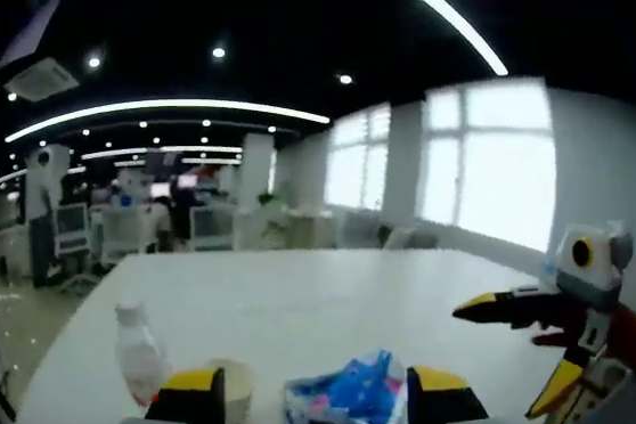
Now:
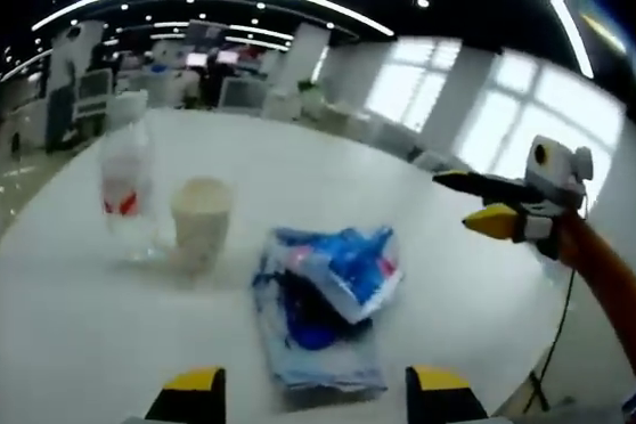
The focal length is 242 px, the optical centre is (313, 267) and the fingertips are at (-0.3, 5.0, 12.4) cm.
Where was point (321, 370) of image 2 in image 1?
out of view
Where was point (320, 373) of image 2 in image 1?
out of view
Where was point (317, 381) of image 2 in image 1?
out of view
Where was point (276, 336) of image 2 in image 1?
out of view
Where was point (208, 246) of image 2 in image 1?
[240, 418]
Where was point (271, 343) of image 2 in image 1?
out of view
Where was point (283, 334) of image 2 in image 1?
out of view
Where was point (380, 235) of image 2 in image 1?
[381, 361]
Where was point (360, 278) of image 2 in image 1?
[376, 406]
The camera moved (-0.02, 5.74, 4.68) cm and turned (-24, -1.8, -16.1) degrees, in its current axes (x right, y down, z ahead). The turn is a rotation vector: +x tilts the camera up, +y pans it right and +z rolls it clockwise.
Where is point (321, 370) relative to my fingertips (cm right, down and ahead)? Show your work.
In image 1: out of view, so can't triangulate
Depth ~ 19.8 cm
Right of the camera ~ 0.7 cm
Down from the camera ~ 9.0 cm
Offset = (right, down, depth) - fingertips = (0.7, 9.0, 19.8) - (-0.3, 5.0, 12.4) = (1.0, 4.0, 7.4) cm
Between the fingers? no
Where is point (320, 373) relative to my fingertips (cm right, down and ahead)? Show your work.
In image 1: out of view, so can't triangulate
Depth ~ 19.4 cm
Right of the camera ~ 0.6 cm
Down from the camera ~ 9.1 cm
Offset = (right, down, depth) - fingertips = (0.6, 9.1, 19.4) - (-0.3, 5.0, 12.4) = (0.9, 4.1, 7.0) cm
Between the fingers? no
